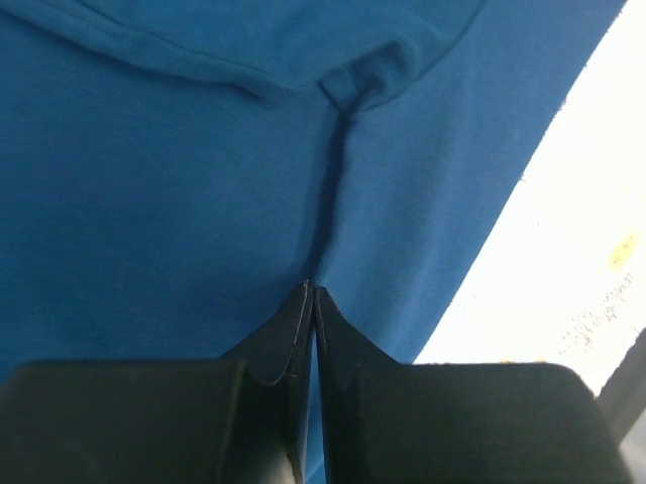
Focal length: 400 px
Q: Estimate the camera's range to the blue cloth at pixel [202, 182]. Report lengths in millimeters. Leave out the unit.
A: 127
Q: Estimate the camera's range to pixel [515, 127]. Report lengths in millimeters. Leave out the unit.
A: 175
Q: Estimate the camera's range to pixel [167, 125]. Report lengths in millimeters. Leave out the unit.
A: 116
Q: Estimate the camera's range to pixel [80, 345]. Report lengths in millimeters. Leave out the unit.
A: 130
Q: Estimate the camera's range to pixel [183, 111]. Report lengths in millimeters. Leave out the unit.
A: 117
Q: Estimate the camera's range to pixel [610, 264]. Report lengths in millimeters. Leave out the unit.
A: 267
